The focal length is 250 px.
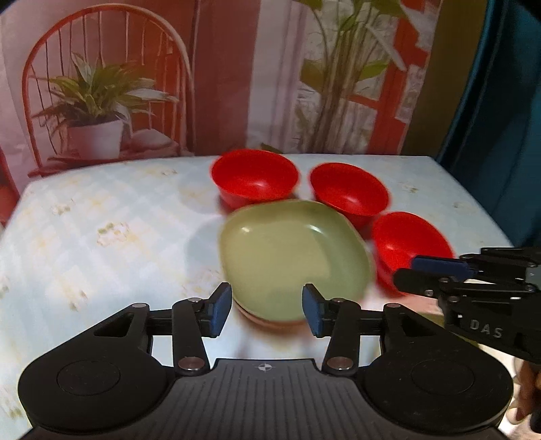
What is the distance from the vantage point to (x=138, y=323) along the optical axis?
0.250 ft

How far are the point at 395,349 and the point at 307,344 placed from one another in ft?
0.566

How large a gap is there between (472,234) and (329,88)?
1.310 feet

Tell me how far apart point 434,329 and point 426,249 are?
0.261m

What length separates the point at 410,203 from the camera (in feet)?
1.287

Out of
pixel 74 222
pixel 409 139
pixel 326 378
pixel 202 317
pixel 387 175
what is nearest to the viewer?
pixel 326 378

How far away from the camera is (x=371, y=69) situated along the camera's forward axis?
0.413 m

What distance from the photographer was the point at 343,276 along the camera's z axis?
0.257m

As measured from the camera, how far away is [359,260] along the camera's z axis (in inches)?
9.85

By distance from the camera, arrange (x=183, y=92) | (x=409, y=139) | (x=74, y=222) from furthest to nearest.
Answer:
1. (x=409, y=139)
2. (x=183, y=92)
3. (x=74, y=222)

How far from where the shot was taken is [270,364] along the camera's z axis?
2.38 inches

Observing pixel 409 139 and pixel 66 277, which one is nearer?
pixel 66 277

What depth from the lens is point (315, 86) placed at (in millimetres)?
440

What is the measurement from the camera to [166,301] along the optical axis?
23.3 cm

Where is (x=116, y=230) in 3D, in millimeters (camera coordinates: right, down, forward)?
(-193, 4, 290)

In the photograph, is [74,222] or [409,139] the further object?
[409,139]

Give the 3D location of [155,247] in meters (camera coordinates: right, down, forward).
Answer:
(-0.129, 0.024, 0.278)

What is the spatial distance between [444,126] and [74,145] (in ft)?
3.297

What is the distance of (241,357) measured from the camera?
202 mm

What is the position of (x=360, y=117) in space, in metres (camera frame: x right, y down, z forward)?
(0.215, -0.243, 0.493)

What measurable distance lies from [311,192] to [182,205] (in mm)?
194

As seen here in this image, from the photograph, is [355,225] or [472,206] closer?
[355,225]

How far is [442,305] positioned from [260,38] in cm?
46.6
